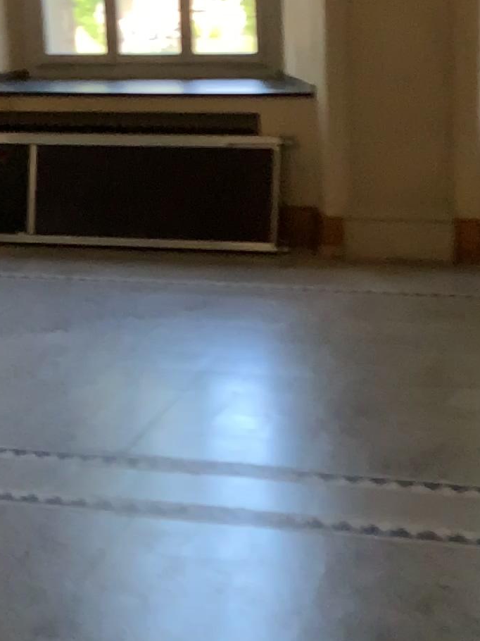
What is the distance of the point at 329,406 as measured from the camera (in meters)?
4.01

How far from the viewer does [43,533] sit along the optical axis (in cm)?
319

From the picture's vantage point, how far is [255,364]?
14.7ft

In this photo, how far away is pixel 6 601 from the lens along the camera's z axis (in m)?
2.86

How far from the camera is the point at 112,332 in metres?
4.94

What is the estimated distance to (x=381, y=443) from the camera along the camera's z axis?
12.1 ft

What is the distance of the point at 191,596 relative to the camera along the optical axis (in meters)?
2.84

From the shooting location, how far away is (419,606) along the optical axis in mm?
2734

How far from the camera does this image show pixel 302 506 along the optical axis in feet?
10.7
